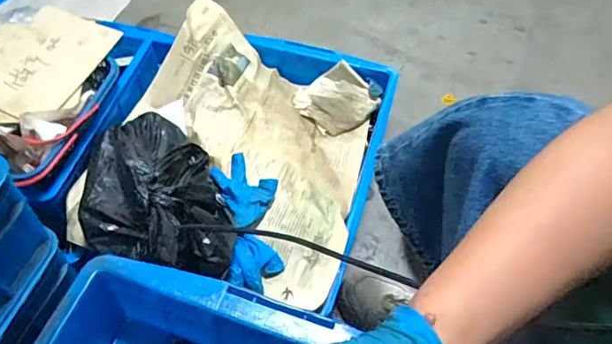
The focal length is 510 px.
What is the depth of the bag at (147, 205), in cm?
65.6
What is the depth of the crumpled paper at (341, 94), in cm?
94.4
